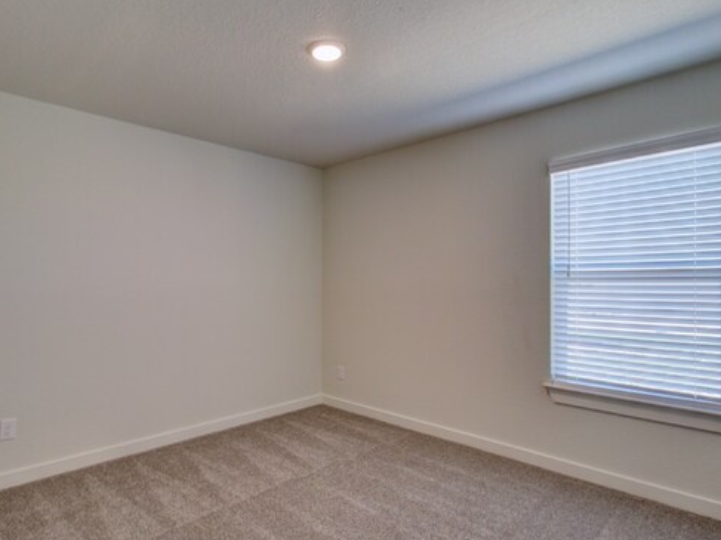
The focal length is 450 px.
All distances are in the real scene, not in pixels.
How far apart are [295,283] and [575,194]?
2465 millimetres

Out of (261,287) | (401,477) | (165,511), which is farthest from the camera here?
(261,287)

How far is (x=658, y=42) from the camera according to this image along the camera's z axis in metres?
2.31

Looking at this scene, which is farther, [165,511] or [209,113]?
[209,113]

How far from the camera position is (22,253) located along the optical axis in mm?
2602

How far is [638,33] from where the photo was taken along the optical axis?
87.2 inches

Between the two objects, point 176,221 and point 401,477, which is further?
point 176,221

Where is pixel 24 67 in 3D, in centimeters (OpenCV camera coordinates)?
(-179, -108, 227)

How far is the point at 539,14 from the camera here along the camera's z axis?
203 cm

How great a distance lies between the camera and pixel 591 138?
2.91 m

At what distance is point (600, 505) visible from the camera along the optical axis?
2.58 meters

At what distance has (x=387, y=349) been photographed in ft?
13.1

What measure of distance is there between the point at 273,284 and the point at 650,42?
10.1ft

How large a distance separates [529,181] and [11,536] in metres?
3.60

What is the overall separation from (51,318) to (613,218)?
3533mm

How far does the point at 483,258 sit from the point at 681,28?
166 cm

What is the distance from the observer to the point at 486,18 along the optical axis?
204 cm

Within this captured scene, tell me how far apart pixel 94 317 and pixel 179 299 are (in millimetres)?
633

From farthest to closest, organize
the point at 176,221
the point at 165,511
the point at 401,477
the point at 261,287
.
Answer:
the point at 261,287 > the point at 176,221 > the point at 401,477 > the point at 165,511

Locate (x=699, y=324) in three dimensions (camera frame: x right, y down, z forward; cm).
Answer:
(178, 29, 252)

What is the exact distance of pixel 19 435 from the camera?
2.55m

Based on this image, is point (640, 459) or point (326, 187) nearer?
point (640, 459)

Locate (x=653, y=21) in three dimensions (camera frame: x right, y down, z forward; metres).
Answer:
(1.28, -1.09, 2.12)
